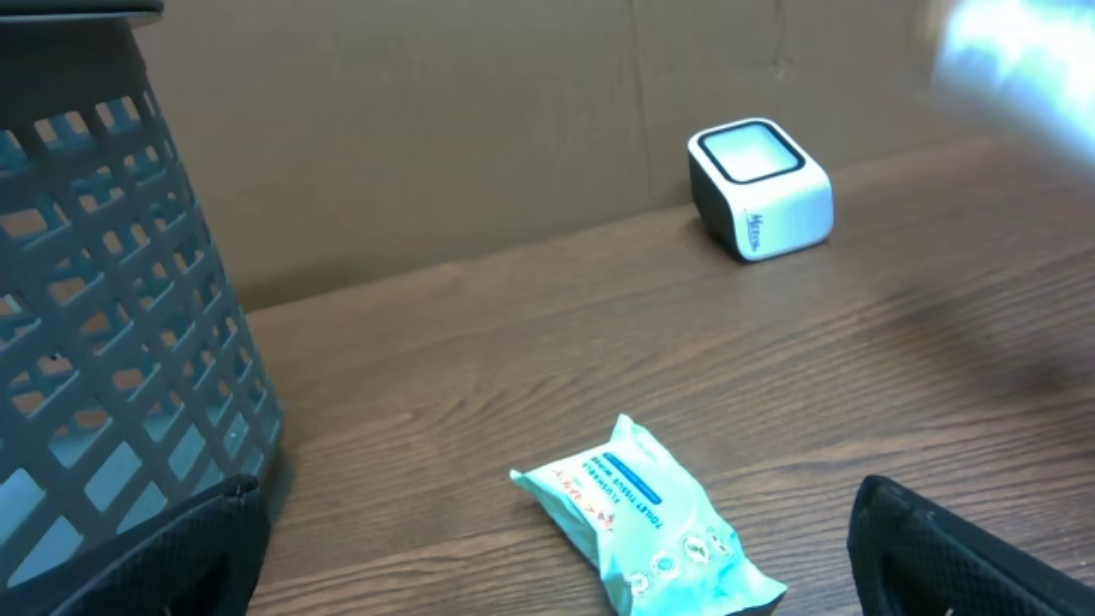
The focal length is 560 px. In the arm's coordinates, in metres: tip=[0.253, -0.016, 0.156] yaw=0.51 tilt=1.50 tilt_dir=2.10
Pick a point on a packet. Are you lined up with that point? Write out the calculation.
Packet: pixel (621, 497)
Where the gripper would land if lowered straight down: below the picture
Error right in the picture ≈ 0.008 m
Error up in the picture ≈ 0.117 m
Picture right, in the arm's axes = (cos(yaw), sin(yaw)) = (cos(0.51), sin(0.51)) = (0.873, 0.488)
Picture up, in the arm's axes = (-sin(yaw), cos(yaw)) = (-0.488, 0.873)
Move = error right · picture right + error up · picture up = 0.008 · (0.873, 0.488) + 0.117 · (-0.488, 0.873) = (-0.050, 0.106) m
Goal = tip + move = (0.253, -0.016) + (-0.050, 0.106) = (0.203, 0.090) m
Distance to move = √((-0.050)² + 0.106²) = 0.117 m
Lined up (within 0.02 m)? 0.117 ≥ 0.02, so no
